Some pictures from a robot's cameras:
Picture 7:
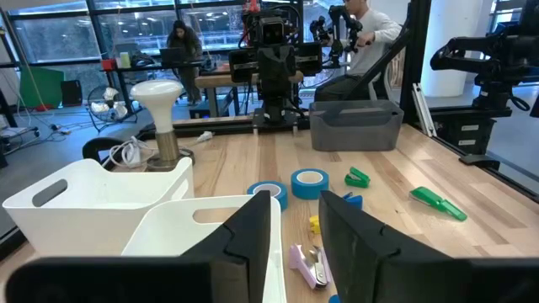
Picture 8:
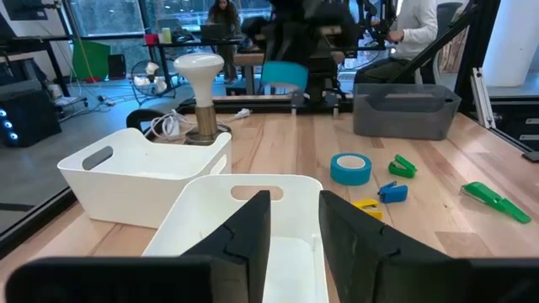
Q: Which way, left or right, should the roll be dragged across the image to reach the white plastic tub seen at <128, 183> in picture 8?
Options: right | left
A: left
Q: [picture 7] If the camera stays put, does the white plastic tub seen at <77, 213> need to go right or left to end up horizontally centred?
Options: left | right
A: right
